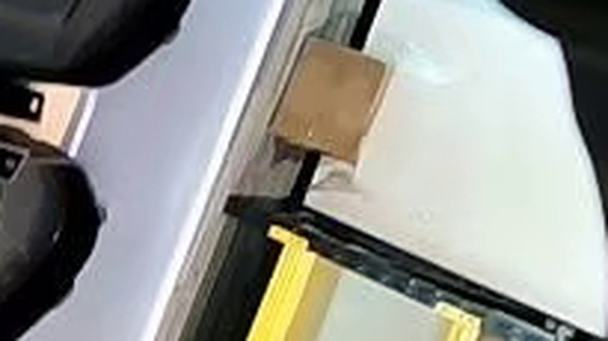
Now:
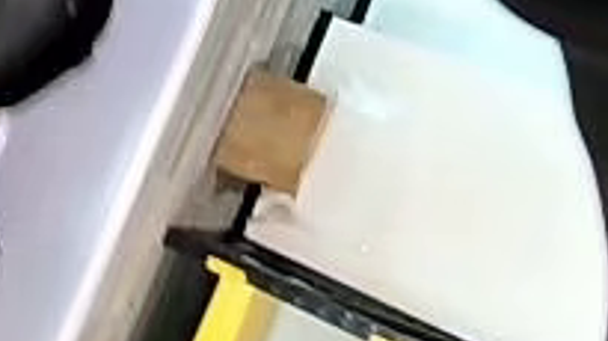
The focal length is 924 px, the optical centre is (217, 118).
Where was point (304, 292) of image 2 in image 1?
[366, 259]
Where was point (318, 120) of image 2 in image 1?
[376, 87]
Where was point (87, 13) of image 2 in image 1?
out of view
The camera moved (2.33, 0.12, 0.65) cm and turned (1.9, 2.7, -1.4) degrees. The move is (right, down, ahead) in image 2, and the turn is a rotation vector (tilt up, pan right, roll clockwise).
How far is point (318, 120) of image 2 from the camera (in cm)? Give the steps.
In image 1: (376, 87)
Lens distortion: small
Corrected for the turn = (376, 87) rotated by (-1.9, -2.7, 1.4) degrees = (332, 121)
Parallax in x = 332 - 318 = 14 px
Pixels from centre = 332 - 217 = 115 px
Depth = (focal length * move right - pixels from centre * move ahead) / parallax = (924 * 2.33 - 115 * 0.65) / 14 = (2152.92 - 74.75) / 14 = 2078.17 / 14 = 148.4 cm
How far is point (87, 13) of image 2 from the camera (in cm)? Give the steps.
In image 1: out of view, so can't triangulate
Estimated depth ≈ 47.2 cm
